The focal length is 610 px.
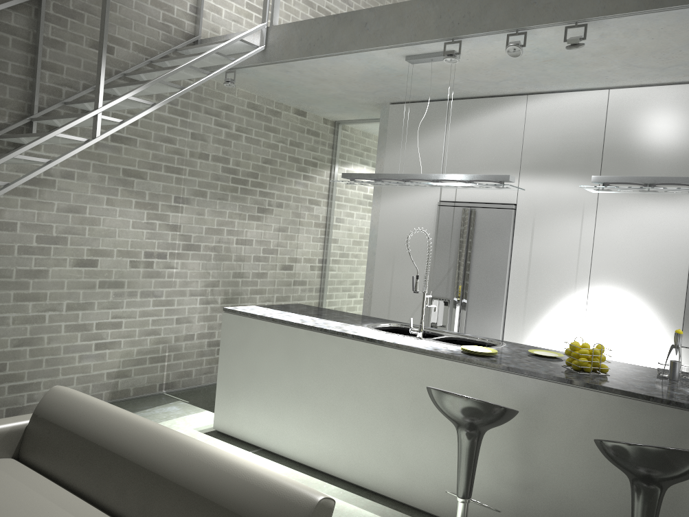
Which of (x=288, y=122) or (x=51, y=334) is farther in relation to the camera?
(x=288, y=122)

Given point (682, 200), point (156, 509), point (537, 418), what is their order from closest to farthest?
point (156, 509) → point (537, 418) → point (682, 200)

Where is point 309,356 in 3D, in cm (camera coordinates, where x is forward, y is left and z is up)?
(420, 24, -68)

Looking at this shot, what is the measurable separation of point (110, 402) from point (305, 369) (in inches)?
81.9

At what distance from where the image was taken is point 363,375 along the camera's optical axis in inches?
155

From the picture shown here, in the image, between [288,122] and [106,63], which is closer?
[106,63]

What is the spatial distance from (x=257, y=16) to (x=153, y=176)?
82.1 inches

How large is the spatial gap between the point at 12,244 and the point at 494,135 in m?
4.04

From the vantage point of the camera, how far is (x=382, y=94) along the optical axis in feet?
19.1

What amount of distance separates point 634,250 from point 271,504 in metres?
3.74

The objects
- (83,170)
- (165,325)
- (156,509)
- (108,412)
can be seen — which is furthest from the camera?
(165,325)

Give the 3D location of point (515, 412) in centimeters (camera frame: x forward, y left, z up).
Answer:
(287, -81, -73)

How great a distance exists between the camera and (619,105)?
4825mm

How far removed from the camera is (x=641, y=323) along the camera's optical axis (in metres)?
4.69

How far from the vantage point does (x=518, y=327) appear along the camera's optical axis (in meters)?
5.27

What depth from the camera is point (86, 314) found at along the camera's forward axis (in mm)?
5022

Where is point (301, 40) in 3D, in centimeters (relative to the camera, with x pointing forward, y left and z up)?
(486, 34, 174)

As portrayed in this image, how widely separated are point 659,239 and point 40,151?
474 centimetres

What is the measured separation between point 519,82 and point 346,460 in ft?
10.7

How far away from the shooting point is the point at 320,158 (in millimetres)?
7215

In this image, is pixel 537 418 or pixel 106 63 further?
pixel 106 63

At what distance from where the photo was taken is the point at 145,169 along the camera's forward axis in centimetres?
534

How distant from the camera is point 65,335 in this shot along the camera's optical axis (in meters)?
4.90
